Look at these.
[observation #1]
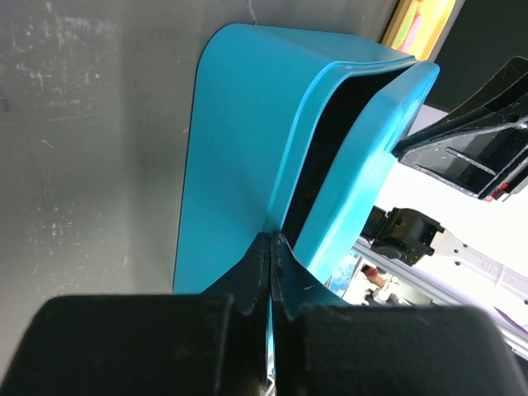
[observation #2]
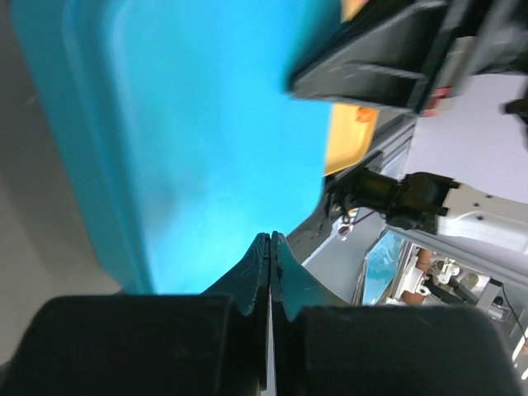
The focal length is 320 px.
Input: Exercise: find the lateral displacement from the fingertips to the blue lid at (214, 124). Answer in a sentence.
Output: To line the gripper up with the blue lid at (214, 124), it needs to move 2.8 cm to the left.
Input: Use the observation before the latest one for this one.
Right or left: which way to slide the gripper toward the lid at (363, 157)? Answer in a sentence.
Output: To bring the tool in line with the lid at (363, 157), nudge it right.
